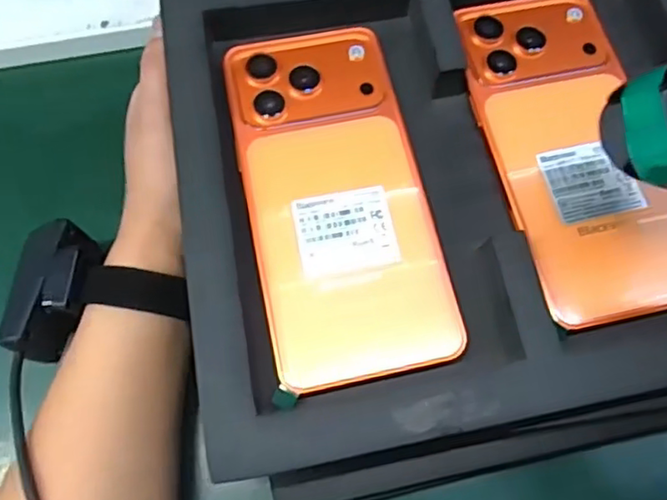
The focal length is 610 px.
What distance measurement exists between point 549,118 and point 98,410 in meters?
0.249

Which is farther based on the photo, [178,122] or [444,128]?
[444,128]

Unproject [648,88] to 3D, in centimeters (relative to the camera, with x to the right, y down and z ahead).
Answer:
(10.1, -5.2, 19.3)

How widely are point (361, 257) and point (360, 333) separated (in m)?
0.032

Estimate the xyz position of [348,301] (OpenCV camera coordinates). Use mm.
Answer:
(6, 21, 253)

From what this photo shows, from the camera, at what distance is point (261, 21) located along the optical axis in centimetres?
29.3

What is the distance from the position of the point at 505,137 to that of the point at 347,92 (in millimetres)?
76

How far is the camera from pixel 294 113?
0.279 metres

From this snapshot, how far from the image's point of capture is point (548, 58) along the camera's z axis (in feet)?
0.961

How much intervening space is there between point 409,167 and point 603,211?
88 mm

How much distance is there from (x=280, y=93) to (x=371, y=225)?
0.076 meters

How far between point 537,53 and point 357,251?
0.448ft

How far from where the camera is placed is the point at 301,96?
0.281 m

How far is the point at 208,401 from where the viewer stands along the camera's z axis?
223 mm

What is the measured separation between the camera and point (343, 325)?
250 millimetres

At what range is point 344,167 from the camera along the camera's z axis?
0.272 metres

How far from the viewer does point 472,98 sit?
28.5 cm

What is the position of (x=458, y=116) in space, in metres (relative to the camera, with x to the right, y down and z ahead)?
(0.060, -0.064, 0.290)

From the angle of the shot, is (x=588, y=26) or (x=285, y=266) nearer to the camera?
(x=285, y=266)

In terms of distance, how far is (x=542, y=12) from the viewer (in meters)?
0.300

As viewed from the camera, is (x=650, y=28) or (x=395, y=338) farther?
(x=650, y=28)
